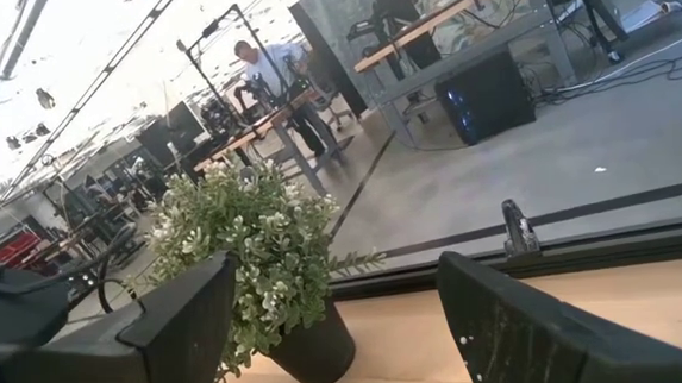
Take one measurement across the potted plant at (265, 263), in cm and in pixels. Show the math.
Real span ≈ 15.0 cm
Edge pixels: (263, 353), (268, 162)
Apparent span = √((268 - 263)² + (353 - 162)²) = 191 px
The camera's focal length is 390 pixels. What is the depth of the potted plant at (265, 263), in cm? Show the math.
Depth = focal length · real span / apparent span = 390 · 15.0 / 191 = 30.6 cm
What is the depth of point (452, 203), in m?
1.876
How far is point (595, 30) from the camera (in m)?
1.918
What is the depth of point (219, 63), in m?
2.945
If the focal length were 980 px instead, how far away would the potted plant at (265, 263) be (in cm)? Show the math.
Depth = focal length · real span / apparent span = 980 · 15.0 / 191 = 77.0 cm
